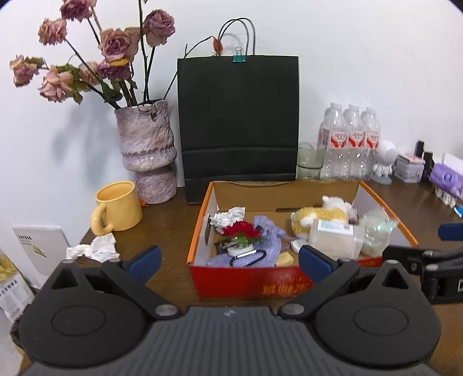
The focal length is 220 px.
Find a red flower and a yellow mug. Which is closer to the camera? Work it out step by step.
Red flower: pixel (240, 229), depth ≈ 31.8 cm
Yellow mug: pixel (118, 201), depth ≈ 38.9 cm
Comparison: 31.8 < 38.9
Closer to the camera: red flower
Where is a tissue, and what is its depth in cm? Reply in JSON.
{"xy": [102, 250], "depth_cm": 34.0}
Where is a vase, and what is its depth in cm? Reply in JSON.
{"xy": [148, 150], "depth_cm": 43.3}
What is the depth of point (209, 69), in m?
0.39
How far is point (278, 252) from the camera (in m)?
0.30
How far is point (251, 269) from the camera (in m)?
0.23
